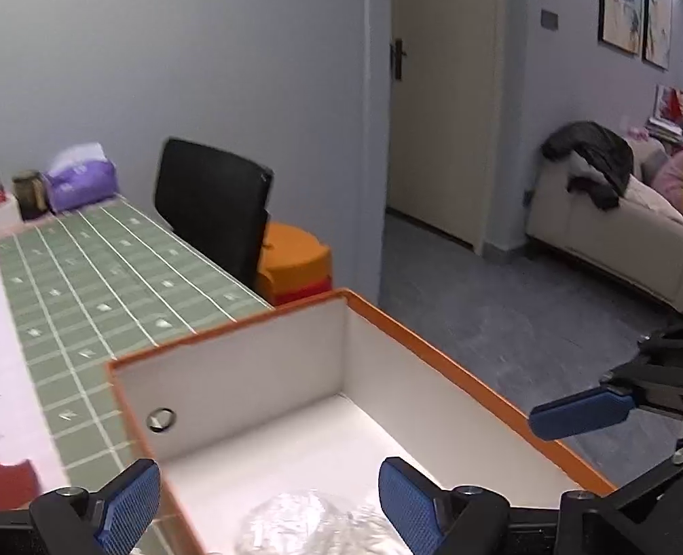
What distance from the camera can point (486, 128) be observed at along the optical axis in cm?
236.5

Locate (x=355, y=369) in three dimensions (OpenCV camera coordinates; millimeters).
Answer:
(13, 82, 453)

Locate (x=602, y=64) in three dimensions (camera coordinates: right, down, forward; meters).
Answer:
(1.572, -1.296, 2.535)

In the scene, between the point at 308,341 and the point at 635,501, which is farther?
the point at 308,341

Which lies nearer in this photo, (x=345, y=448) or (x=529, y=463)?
(x=529, y=463)

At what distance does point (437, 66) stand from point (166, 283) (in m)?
2.265

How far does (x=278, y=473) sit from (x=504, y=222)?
2.300 metres

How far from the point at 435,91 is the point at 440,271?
3.148ft

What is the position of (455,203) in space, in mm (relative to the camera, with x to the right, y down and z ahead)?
(616, -407, 2678)

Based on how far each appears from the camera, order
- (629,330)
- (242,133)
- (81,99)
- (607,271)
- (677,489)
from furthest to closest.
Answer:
(607,271)
(629,330)
(242,133)
(81,99)
(677,489)

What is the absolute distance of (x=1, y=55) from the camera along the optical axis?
2.628ft

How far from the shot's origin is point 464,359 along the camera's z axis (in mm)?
1811

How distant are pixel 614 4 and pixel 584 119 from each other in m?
0.822

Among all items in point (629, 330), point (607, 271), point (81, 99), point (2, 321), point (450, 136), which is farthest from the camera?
point (450, 136)

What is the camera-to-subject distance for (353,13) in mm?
1350

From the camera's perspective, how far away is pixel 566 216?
2358 mm

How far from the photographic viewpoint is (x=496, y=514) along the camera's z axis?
0.295 feet

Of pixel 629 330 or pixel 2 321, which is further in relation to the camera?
pixel 629 330

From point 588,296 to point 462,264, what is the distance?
66.5 centimetres

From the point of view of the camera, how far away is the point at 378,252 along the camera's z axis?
1.778m

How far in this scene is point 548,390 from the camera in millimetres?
1682

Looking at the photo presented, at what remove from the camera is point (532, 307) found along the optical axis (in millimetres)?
2195

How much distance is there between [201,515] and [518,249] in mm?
2529
